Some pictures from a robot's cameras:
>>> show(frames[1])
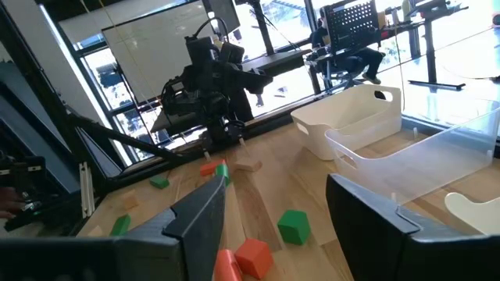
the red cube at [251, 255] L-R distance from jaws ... left by 0.013 m
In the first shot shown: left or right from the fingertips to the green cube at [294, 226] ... right
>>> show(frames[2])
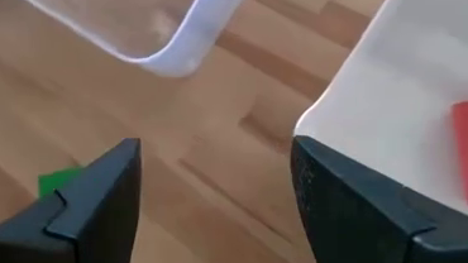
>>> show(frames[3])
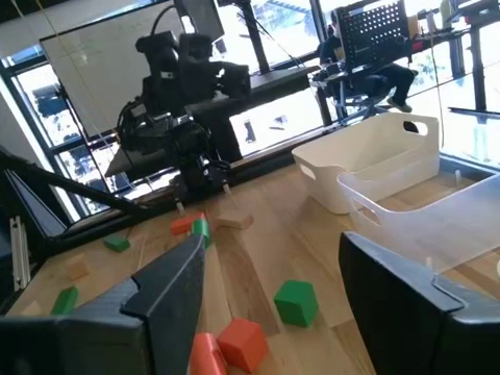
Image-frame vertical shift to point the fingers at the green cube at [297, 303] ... down
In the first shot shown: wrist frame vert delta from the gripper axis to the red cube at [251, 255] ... down by 0.173 m
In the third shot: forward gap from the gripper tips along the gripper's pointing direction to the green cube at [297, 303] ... 0.161 m
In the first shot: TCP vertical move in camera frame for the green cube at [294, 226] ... down
